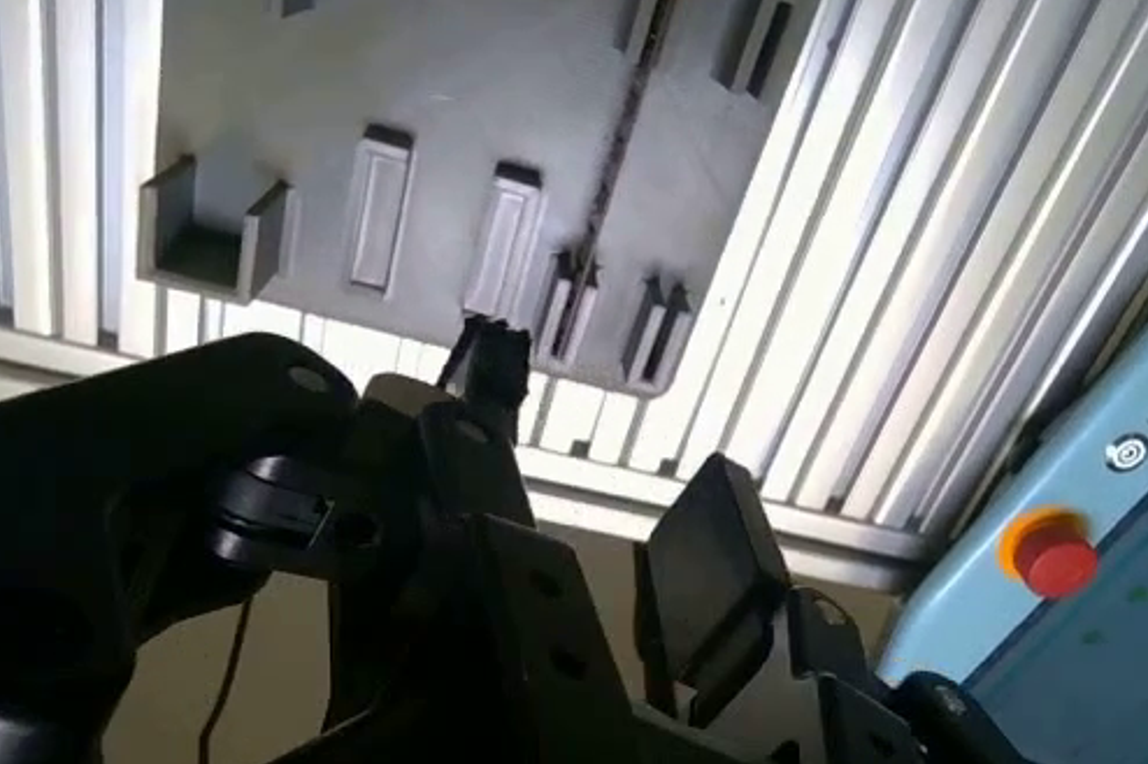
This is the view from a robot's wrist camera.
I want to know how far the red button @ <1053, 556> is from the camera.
Approximately 36.0 centimetres.
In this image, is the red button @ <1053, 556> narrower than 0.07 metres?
Yes.
